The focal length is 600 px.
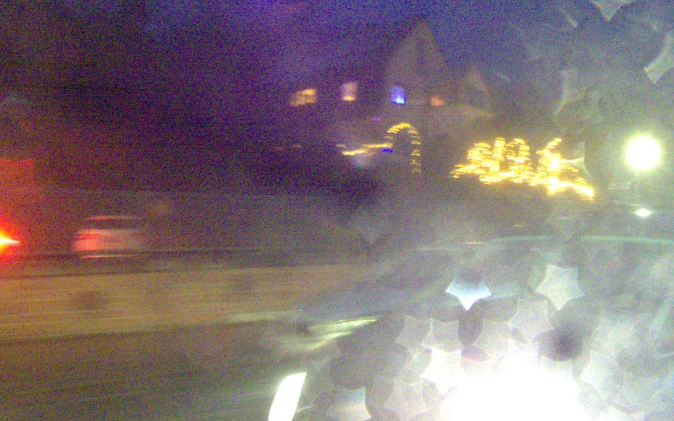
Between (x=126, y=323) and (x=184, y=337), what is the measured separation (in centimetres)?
94

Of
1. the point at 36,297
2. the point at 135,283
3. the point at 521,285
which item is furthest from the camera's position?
the point at 135,283

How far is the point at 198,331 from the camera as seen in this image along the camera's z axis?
9.43 metres

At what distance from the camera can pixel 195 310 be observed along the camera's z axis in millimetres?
9806

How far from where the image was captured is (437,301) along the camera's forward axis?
3.73m

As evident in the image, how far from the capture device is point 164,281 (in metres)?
9.60

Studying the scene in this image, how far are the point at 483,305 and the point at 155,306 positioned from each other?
6.87 metres

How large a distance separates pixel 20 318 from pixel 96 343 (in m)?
1.06

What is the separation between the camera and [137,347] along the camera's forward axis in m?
7.87

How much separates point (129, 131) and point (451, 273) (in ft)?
108

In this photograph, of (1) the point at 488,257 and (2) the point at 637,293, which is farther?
(1) the point at 488,257

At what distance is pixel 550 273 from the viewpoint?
4.39 metres

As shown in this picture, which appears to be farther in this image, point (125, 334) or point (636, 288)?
point (125, 334)

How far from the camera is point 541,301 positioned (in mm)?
4375

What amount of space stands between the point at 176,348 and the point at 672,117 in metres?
75.1

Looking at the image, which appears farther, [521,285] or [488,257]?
[521,285]

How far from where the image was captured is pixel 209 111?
24.6m

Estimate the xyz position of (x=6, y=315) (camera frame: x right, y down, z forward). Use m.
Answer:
(-4.42, 1.37, 8.47)

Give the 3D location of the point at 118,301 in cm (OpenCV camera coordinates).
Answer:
(-323, 132, 924)

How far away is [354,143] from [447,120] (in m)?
5.22

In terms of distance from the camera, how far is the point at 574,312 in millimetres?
4188

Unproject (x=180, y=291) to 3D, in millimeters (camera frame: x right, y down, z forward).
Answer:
(-2455, 1246, 9703)

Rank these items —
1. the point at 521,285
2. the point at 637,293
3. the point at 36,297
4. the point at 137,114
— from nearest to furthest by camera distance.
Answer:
1. the point at 637,293
2. the point at 521,285
3. the point at 36,297
4. the point at 137,114
